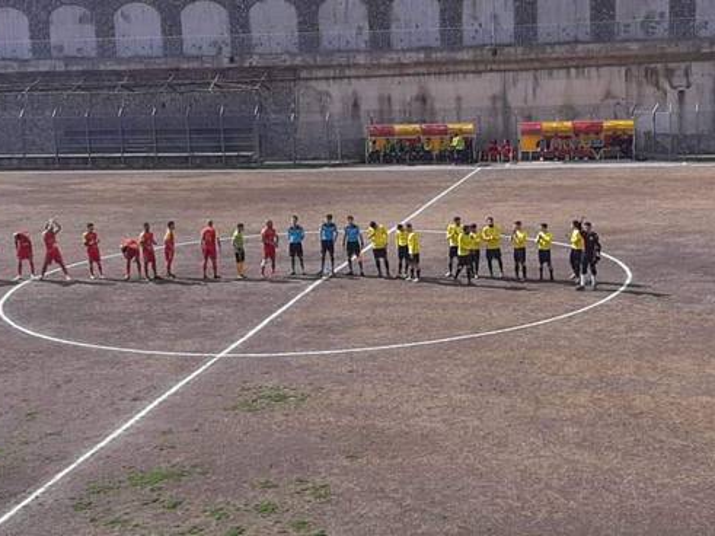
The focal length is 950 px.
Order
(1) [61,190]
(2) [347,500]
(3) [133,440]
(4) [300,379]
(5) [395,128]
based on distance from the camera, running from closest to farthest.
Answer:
(2) [347,500], (3) [133,440], (4) [300,379], (1) [61,190], (5) [395,128]

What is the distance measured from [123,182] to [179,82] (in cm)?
1302

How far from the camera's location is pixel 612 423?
13.4 m

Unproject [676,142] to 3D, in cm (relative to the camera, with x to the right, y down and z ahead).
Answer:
(1914, -756, 5660)

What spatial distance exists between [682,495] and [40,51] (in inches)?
2538

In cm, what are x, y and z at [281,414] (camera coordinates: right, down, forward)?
(-113, 219, 1435)

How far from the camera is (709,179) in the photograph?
43814 millimetres

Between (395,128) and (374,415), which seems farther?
(395,128)

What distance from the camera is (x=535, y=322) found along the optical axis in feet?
63.2

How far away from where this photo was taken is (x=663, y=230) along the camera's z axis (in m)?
29.9

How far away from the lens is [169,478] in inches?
479

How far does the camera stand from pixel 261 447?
13055mm

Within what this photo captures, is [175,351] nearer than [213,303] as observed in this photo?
Yes

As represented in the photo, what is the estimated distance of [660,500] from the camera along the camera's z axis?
10.9 meters

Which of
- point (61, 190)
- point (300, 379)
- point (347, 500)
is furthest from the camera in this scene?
point (61, 190)

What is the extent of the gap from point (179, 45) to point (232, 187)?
2101cm

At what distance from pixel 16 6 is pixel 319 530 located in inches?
2545

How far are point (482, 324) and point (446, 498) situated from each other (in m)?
8.44

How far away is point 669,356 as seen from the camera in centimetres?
1644

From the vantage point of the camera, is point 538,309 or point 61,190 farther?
point 61,190

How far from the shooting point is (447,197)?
40.5 meters

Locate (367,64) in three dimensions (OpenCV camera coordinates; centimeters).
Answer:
(65, -1292, 6064)

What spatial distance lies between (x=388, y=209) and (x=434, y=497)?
26.5 meters
